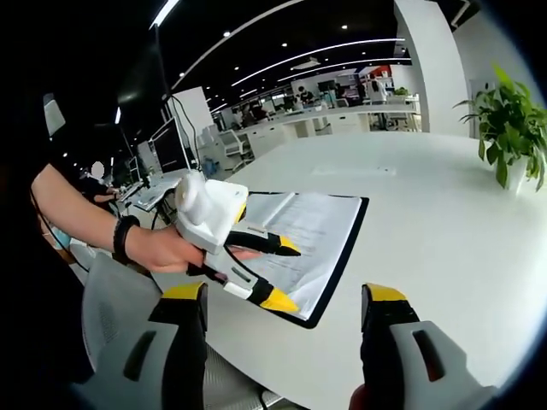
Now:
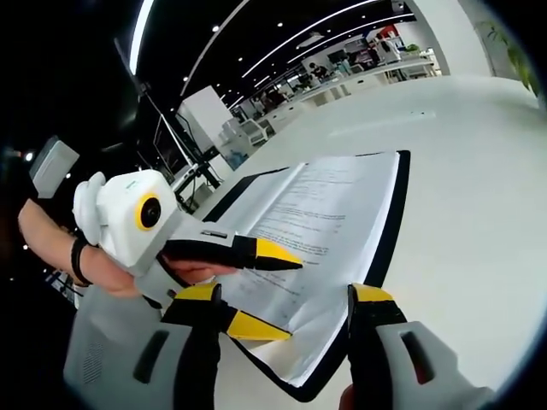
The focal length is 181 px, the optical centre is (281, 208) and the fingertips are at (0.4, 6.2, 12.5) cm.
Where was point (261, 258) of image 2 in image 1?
[283, 247]
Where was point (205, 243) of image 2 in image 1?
[253, 235]
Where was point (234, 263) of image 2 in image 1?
[264, 251]
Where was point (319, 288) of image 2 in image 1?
[311, 268]
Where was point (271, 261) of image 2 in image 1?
[287, 250]
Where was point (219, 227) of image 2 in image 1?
[257, 226]
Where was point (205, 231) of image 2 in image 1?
[250, 227]
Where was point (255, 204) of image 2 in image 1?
[257, 216]
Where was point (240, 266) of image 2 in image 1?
[267, 252]
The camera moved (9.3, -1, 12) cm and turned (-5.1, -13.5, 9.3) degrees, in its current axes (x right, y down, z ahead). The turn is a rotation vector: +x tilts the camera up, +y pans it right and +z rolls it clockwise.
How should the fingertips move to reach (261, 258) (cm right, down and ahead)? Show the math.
Match in image 1: (283, 247)
Lens distortion: small
With the camera's turn undone = (283, 247) rotated by (5.1, 13.5, -9.3) degrees = (331, 227)
Shift in x = 331 - 261 = 70 px
Pixels from centre = 331 - 281 = 50 px
Depth = (focal length * move right - pixels from centre * move ahead) / shift = (181 * 9.3 - 50 * 12) / 70 = (1683.3 - 600) / 70 = 1083.3 / 70 = 15.5 cm
Right of the camera: about -1.8 cm
Down from the camera: about 4.4 cm
Offset = (right, down, depth) - fingertips = (-1.8, 4.4, 15.5) - (0.4, 6.2, 12.5) = (-2.2, -1.8, 3.0) cm
Is that point where the fingertips would close? no
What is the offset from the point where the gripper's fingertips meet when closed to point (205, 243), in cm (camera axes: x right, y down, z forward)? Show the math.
Match in image 1: (253, 235)
Lens distortion: small
With the camera's turn undone = (253, 235) rotated by (5.1, 13.5, -9.3) degrees = (299, 219)
Shift in x = 299 - 205 = 94 px
Pixels from centre = 299 - 281 = 18 px
Depth = (focal length * move right - pixels from centre * move ahead) / shift = (181 * 9.3 - 18 * 12) / 94 = (1683.3 - 216) / 94 = 1467.3 / 94 = 15.6 cm
Right of the camera: about -7.0 cm
Down from the camera: about 3.3 cm
Offset = (right, down, depth) - fingertips = (-7.0, 3.3, 15.6) - (0.4, 6.2, 12.5) = (-7.4, -2.9, 3.1) cm
Is that point where the fingertips would close? no
